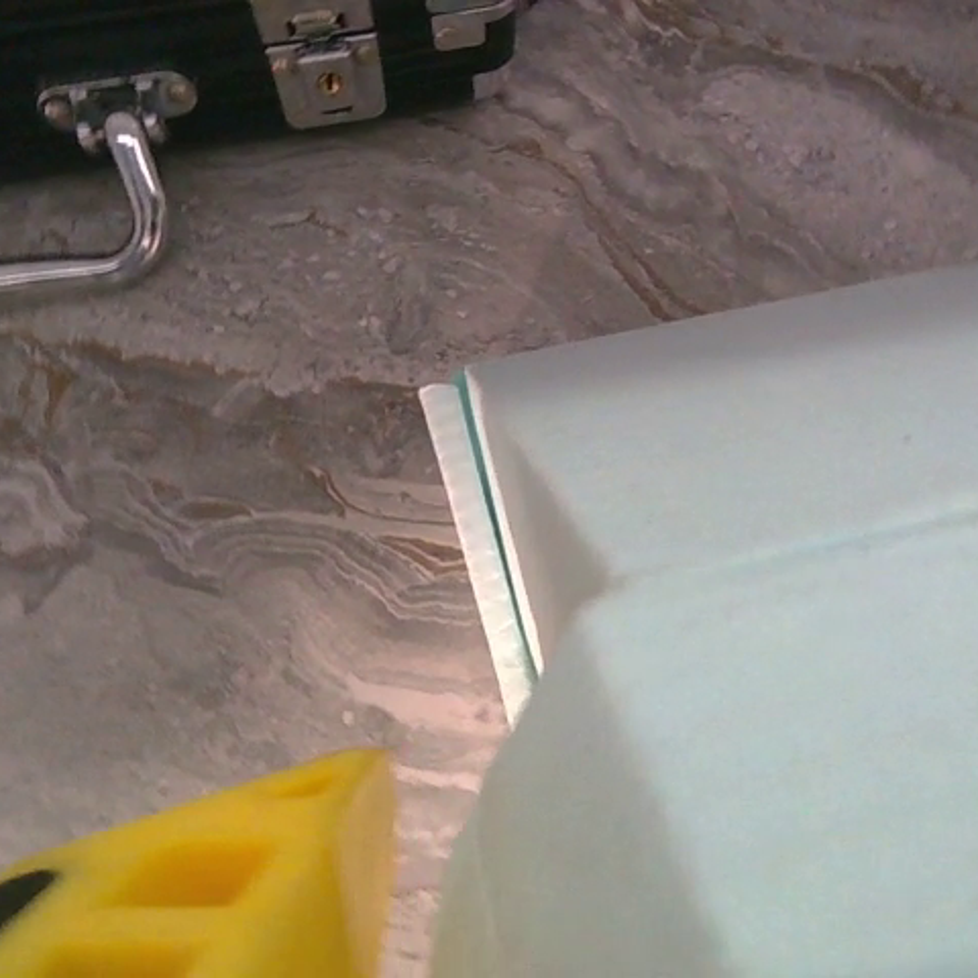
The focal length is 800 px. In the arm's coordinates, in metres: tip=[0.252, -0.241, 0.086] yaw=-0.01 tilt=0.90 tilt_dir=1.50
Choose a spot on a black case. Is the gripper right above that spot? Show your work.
Black case: at (243, 70)
Going straight down, the gripper lands at: (525, 827)
Error right in the picture ≈ -0.073 m
Error up in the picture ≈ 0.168 m
Picture right, in the arm's axes = (cos(yaw), sin(yaw)) = (cos(-0.01), sin(-0.01)) = (1.000, -0.010)
Picture up, in the arm's axes = (-sin(yaw), cos(yaw)) = (0.010, 1.000)
Move = error right · picture right + error up · picture up = -0.073 · (1.000, -0.010) + 0.168 · (0.010, 1.000) = (-0.071, 0.169) m
Goal = tip + move = (0.252, -0.241) + (-0.071, 0.169) = (0.181, -0.072) m
Distance to move = √((-0.071)² + 0.169²) = 0.183 m
Lined up (within 0.02 m)? 0.183 ≥ 0.02, so no
